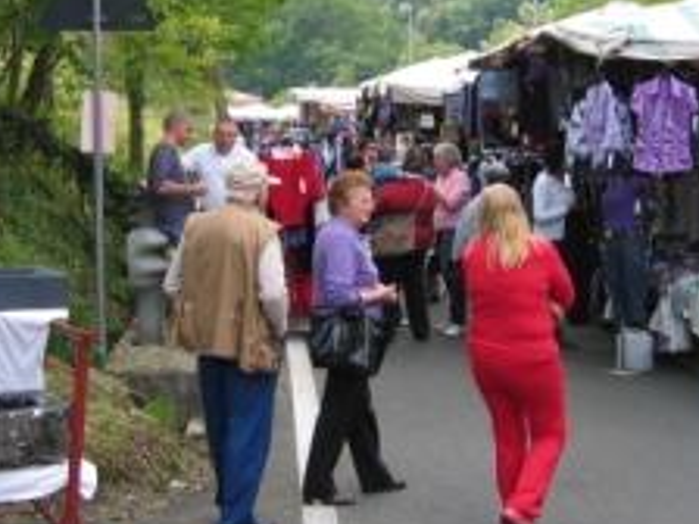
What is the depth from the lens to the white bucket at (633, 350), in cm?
1203.1
